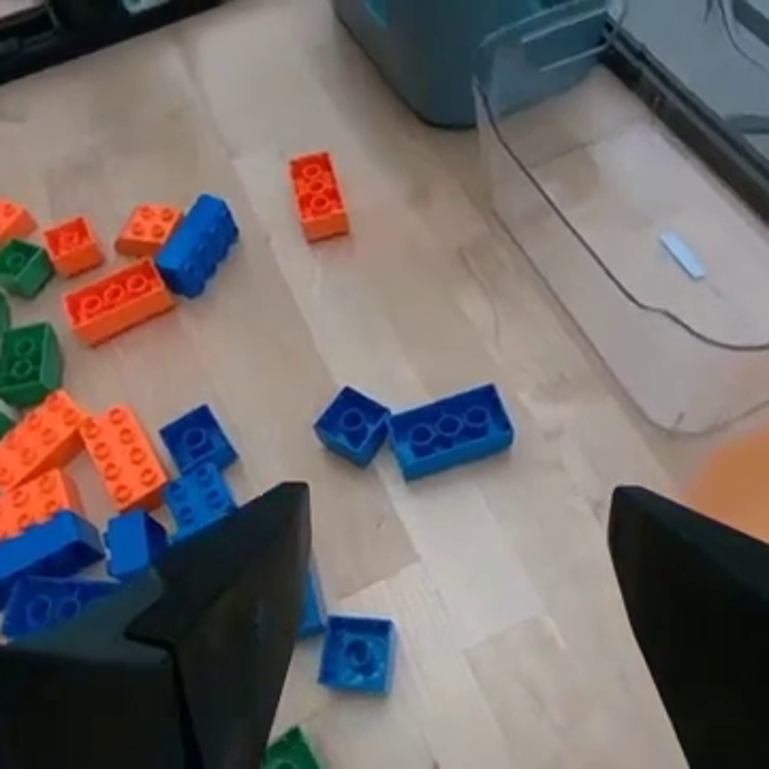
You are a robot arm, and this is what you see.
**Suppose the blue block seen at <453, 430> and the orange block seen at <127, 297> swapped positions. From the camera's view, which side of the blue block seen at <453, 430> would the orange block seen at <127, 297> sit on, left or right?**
Right.

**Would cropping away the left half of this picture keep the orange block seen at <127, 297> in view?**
No.

